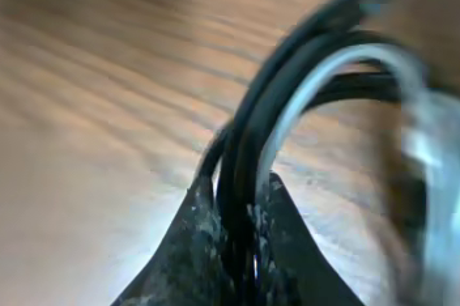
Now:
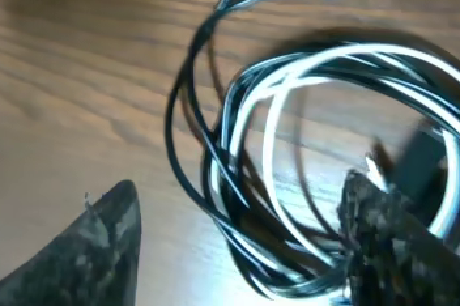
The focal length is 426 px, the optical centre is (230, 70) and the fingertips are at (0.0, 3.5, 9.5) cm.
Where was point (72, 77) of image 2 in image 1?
[98, 94]
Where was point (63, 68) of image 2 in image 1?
[85, 80]
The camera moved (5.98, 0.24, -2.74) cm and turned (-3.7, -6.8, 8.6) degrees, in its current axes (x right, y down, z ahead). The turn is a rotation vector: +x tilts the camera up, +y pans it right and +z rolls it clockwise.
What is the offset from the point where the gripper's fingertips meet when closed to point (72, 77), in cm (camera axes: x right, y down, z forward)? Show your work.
Match in image 1: (98, 94)
Lens distortion: small
Corrected for the turn = (98, 94) rotated by (3.7, 6.8, -8.6) degrees = (155, 81)
Disparity in x = 155 - 72 = 83 px
Pixels from centre = 155 - 230 = -75 px
Depth = (focal length × move right - pixels from centre × move ahead) / disparity = (426 × 5.98 - (-75) × (-2.74)) / 83 = (2547.48 - 205.5) / 83 = 2341.98 / 83 = 28.2 cm
Right of the camera = (x - centre x) × depth / focal length = (72 - 230) × 28.2 / 426 = -10.5 cm
Down from the camera = (y - centre y) × depth / focal length = (77 - 70) × 28.2 / 426 = 0.5 cm
From the fingertips = (right, down, depth) - fingertips = (-10.5, 0.5, 28.2) - (0.0, 3.5, 9.5) = (-10.5, -3.0, 18.7) cm
Between the fingers? no
